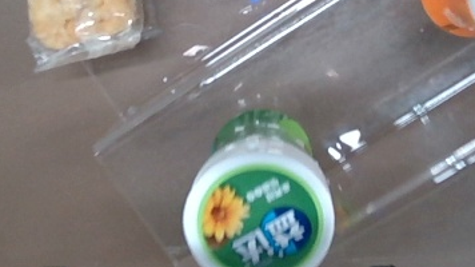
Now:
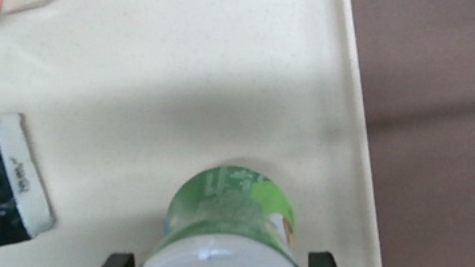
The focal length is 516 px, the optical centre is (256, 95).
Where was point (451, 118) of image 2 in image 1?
[9, 143]
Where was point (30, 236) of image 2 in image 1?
out of view
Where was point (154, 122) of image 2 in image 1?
out of view
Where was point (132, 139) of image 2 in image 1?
out of view
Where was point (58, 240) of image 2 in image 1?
out of view
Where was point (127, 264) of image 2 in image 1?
on the gripper
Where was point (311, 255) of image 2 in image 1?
on the gripper
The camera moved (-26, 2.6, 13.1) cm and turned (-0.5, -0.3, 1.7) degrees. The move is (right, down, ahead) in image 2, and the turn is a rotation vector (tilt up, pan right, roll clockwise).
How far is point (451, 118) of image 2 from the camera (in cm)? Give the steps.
In image 1: (9, 143)
Lens distortion: small
Corrected for the turn = (9, 143) rotated by (0.5, 0.3, -1.7) degrees = (14, 146)
Disparity in x = 14 - 451 = -437 px
Pixels from centre = 14 - 256 = -242 px
Depth = (focal length · move right - pixels from centre · move ahead) / disparity = (516 · (-26) - (-242) · 13.1) / (-437) = (-13416 - (-3170.2)) / (-437) = -10245.8 / (-437) = 23.4 cm
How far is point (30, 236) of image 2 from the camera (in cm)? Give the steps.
In image 1: out of view, so can't triangulate
Depth by eye ≈ 21.9 cm
